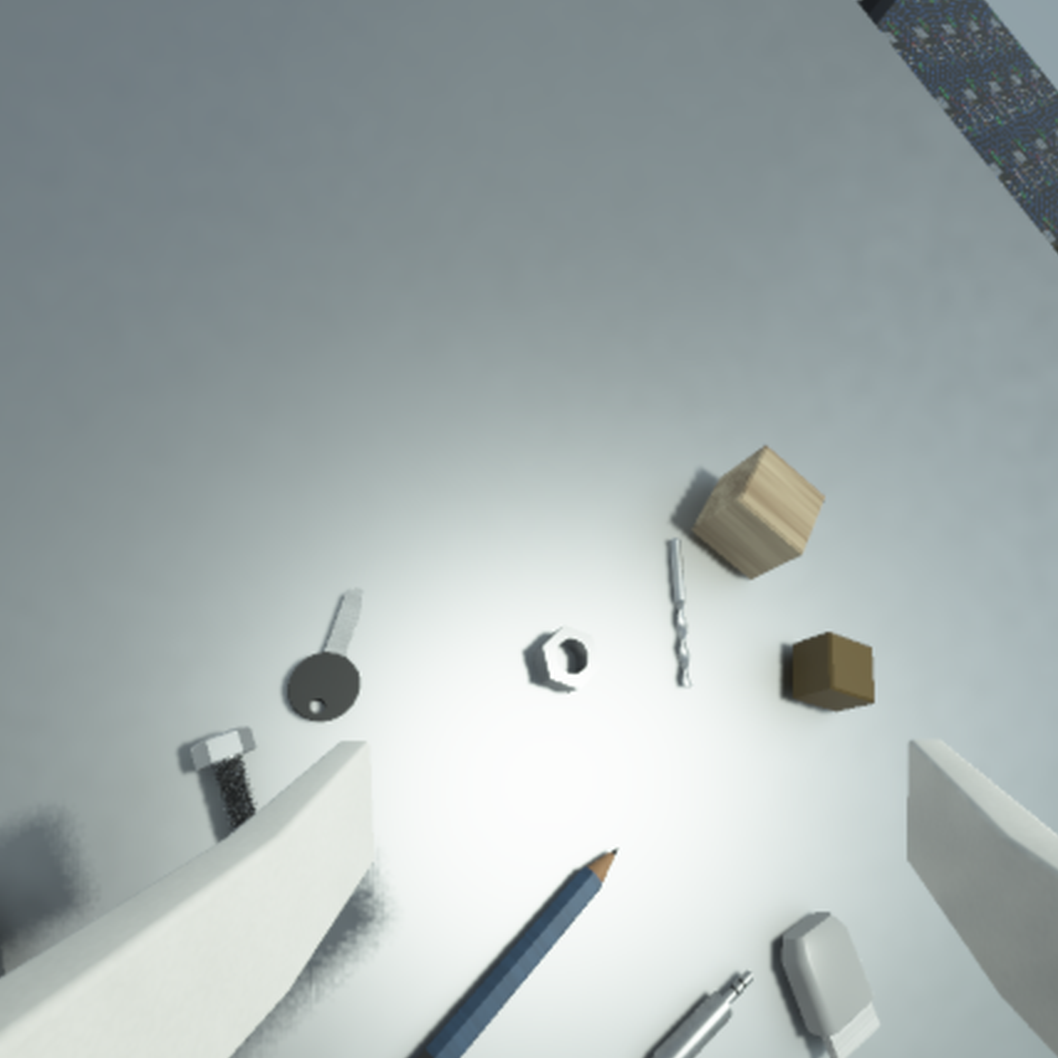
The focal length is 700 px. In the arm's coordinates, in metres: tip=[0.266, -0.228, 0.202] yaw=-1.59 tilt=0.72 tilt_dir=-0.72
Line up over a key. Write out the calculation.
Key: pixel (330, 670)
Going straight down, the gripper lands at: (447, 822)
Error right in the image: about -0.041 m
Error up in the image: about 0.041 m
Image right, in the arm's axes = (cos(yaw), sin(yaw)) = (cos(-1.59), sin(-1.59)) = (-0.019, -1.000)
Image up, in the arm's axes = (-sin(yaw), cos(yaw)) = (1.000, -0.019)
Move = error right * image right + error up * image up = -0.041 * (-0.019, -1.000) + 0.041 * (1.000, -0.019) = (0.042, 0.040) m
Goal = tip + move = (0.266, -0.228) + (0.042, 0.040) = (0.308, -0.188) m
Length of the move = sqrt(0.042^2 + 0.040^2) = 0.058 m
Lined up to begin with (within 0.02 m)? 0.058 >= 0.02, so no
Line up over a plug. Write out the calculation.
Plug: pixel (692, 1036)
Going straight down, the gripper lands at: (447, 822)
Error right in the image: about 0.079 m
Error up in the image: about -0.057 m
Image right, in the arm's axes = (cos(yaw), sin(yaw)) = (cos(-1.59), sin(-1.59)) = (-0.019, -1.000)
Image up, in the arm's axes = (-sin(yaw), cos(yaw)) = (1.000, -0.019)
Move = error right * image right + error up * image up = 0.079 * (-0.019, -1.000) + (-0.057) * (1.000, -0.019) = (-0.059, -0.078) m
Goal = tip + move = (0.266, -0.228) + (-0.059, -0.078) = (0.207, -0.306) m
Length of the move = sqrt((-0.059)^2 + (-0.078)^2) = 0.098 m
Lined up to begin with (within 0.02 m)? 0.098 >= 0.02, so no
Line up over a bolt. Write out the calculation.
Bolt: pixel (229, 769)
Going straight down, the gripper lands at: (447, 822)
Error right in the image: about -0.061 m
Error up in the image: about 0.012 m
Image right, in the arm's axes = (cos(yaw), sin(yaw)) = (cos(-1.59), sin(-1.59)) = (-0.019, -1.000)
Image up, in the arm's axes = (-sin(yaw), cos(yaw)) = (1.000, -0.019)
Move = error right * image right + error up * image up = -0.061 * (-0.019, -1.000) + 0.012 * (1.000, -0.019) = (0.013, 0.061) m
Goal = tip + move = (0.266, -0.228) + (0.013, 0.061) = (0.279, -0.167) m
Length of the move = sqrt(0.013^2 + 0.061^2) = 0.062 m
Lined up to begin with (within 0.02 m)? 0.062 >= 0.02, so no
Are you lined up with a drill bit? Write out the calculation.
Drill bit: pixel (680, 608)
Going straight down, the gripper lands at: (447, 822)
Error right in the image: about 0.085 m
Error up in the image: about 0.079 m
Image right, in the arm's axes = (cos(yaw), sin(yaw)) = (cos(-1.59), sin(-1.59)) = (-0.019, -1.000)
Image up, in the arm's axes = (-sin(yaw), cos(yaw)) = (1.000, -0.019)
Move = error right * image right + error up * image up = 0.085 * (-0.019, -1.000) + 0.079 * (1.000, -0.019) = (0.077, -0.087) m
Goal = tip + move = (0.266, -0.228) + (0.077, -0.087) = (0.343, -0.315) m
Length of the move = sqrt(0.077^2 + (-0.087)^2) = 0.116 m
Lined up (within 0.02 m)? 0.116 >= 0.02, so no
